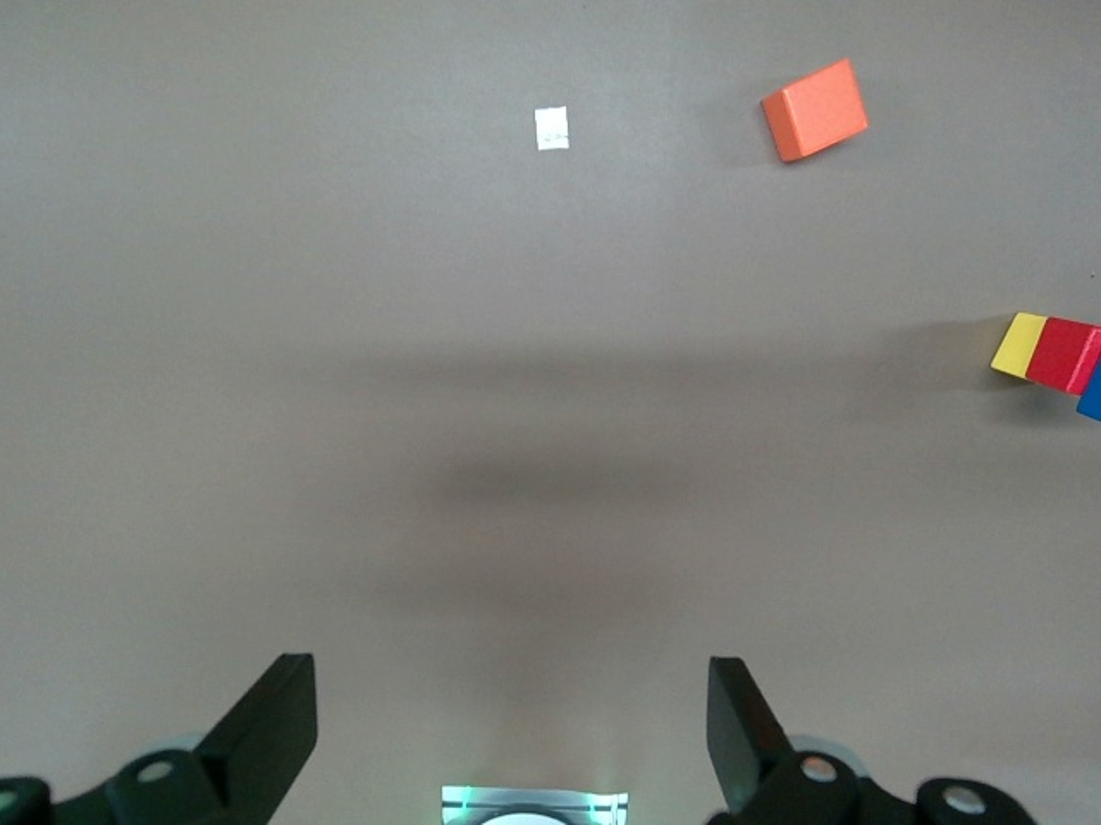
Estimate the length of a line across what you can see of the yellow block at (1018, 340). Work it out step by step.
Physical span ≈ 4.8 cm
Edge pixels: (1008, 372), (1028, 315)
Apparent span = √((1028 - 1008)² + (372 - 315)²) = 60 px
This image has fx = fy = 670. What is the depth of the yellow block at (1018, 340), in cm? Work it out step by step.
Distance = focal length · physical span / apparent span = 670 · 4.8 / 60 = 53.6 cm
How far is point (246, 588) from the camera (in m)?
0.628
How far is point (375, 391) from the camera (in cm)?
56.9
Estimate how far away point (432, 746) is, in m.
0.683
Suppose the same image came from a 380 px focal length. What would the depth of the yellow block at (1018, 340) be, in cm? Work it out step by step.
Distance = focal length · physical span / apparent span = 380 · 4.8 / 60 = 30.4 cm
